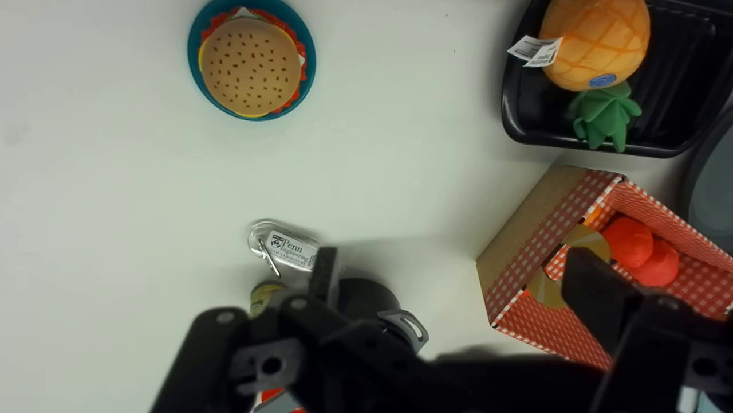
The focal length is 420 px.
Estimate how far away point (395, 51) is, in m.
0.37
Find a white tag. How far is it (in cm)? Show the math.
Position in the image: (535, 50)
Endpoints: (507, 50), (556, 52)
Apparent size = √((556 - 507)² + (52 - 50)²) = 49 px
Real size ≈ 3.5 cm
Distance from the camera = focal length · real size / apparent size = 420 · 3.5 / 49 = 30.0 cm
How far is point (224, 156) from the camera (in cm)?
38.0
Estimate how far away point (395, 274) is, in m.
0.48
